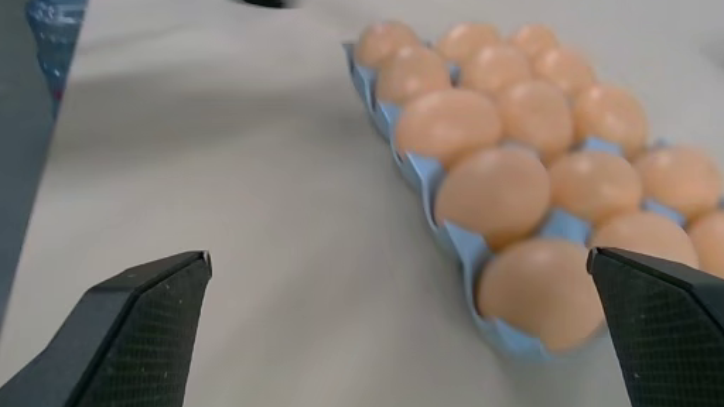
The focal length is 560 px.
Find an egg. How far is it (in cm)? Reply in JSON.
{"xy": [538, 287], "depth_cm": 18.0}
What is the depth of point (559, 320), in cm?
17.7
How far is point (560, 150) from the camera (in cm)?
26.4
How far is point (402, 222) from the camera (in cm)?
26.6
